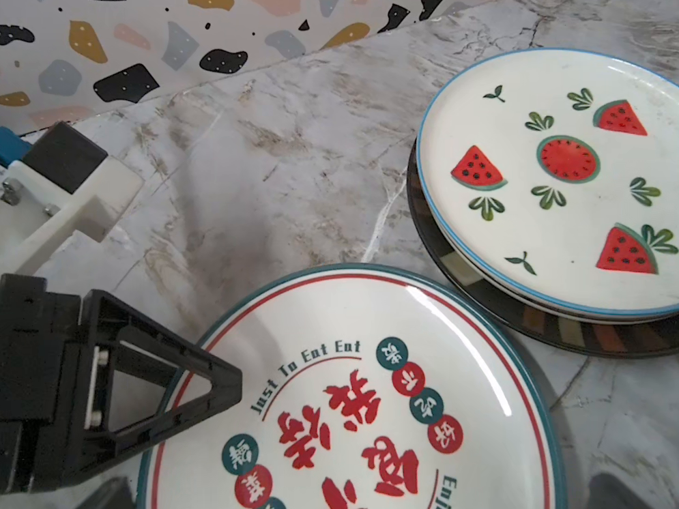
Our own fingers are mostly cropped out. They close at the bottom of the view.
The watermelon plate located at (586, 171) has a depth from the camera of 12 inches.
Relative to the camera, the dark striped plate located at (638, 335) sits at a depth of 10 inches.
The dark striped plate located at (638, 335) is positioned to the gripper's right.
In this image, the watermelon plate located at (586, 171) sits on the gripper's right.
